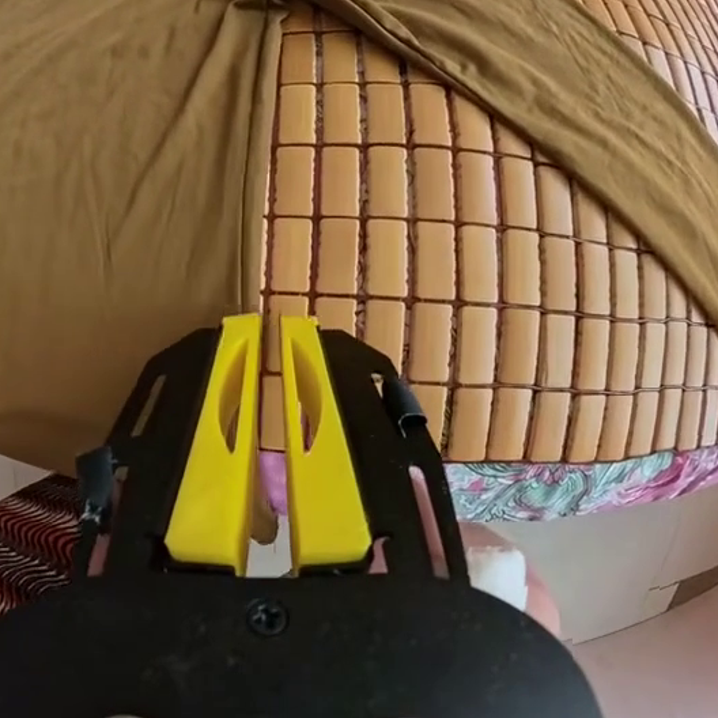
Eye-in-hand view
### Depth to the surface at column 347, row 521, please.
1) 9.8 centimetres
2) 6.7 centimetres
2

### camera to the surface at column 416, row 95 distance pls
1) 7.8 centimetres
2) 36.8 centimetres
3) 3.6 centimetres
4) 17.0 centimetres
4

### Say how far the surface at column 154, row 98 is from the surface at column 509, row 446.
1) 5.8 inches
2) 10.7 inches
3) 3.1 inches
2

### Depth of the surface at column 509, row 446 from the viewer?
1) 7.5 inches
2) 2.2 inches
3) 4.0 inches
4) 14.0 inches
1

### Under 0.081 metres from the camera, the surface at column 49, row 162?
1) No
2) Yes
1

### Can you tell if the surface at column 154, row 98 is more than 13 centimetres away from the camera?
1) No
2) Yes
2

